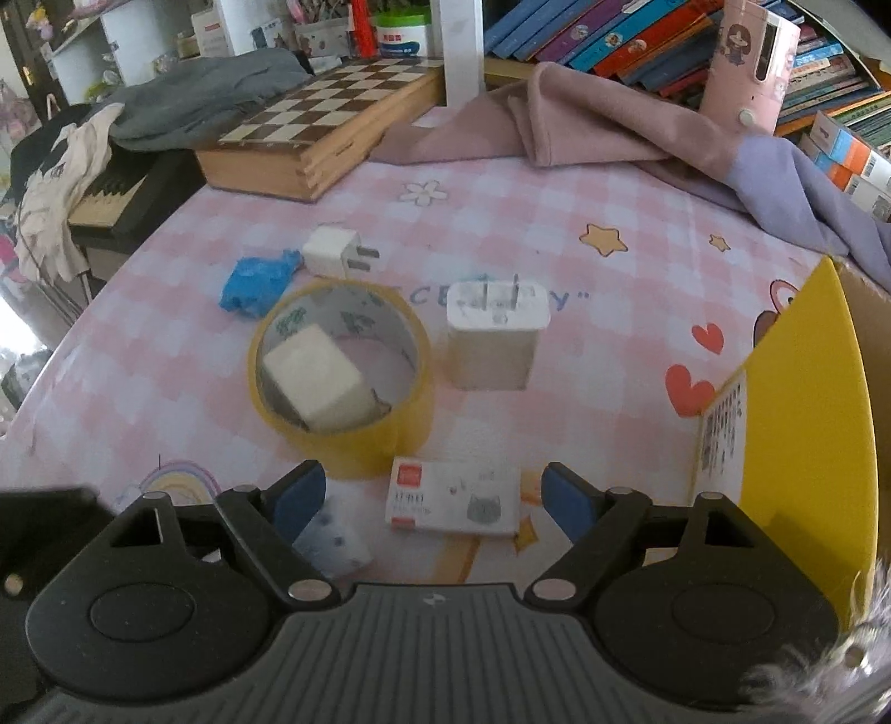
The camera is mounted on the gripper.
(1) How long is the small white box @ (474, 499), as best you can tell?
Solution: 58 mm.
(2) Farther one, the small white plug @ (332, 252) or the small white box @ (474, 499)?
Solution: The small white plug.
